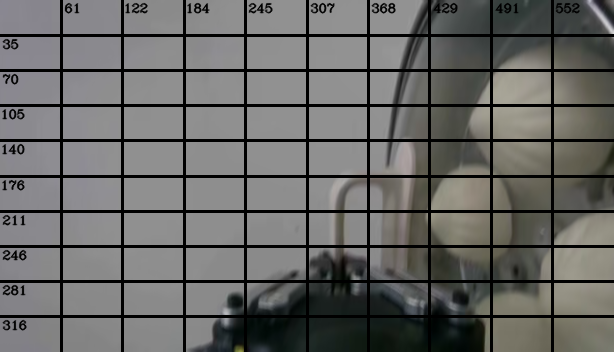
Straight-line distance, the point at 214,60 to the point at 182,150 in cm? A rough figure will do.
14 cm
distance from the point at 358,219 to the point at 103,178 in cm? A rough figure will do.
39 cm
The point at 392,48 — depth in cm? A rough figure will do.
48 cm
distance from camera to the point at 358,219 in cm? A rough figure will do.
51 cm
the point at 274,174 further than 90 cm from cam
no
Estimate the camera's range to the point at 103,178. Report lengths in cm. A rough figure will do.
52 cm
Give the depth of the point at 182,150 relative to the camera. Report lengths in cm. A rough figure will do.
51 cm
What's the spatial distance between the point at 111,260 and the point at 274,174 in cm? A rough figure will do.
29 cm
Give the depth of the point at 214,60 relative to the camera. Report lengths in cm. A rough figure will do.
49 cm
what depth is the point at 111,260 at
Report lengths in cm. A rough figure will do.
53 cm
